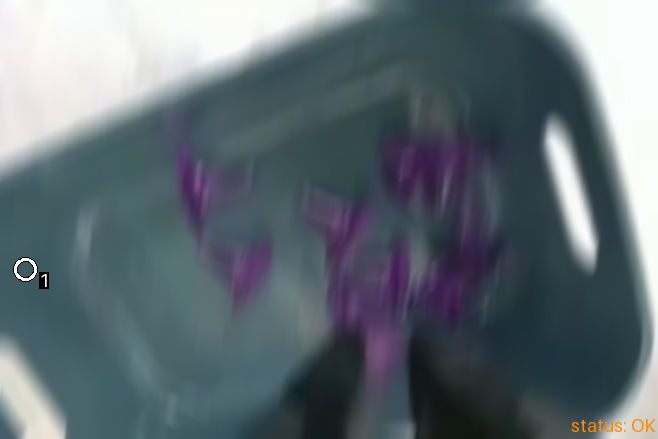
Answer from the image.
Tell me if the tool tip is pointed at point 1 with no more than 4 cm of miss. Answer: No.
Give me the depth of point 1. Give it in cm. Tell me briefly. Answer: Around 14.2 cm.
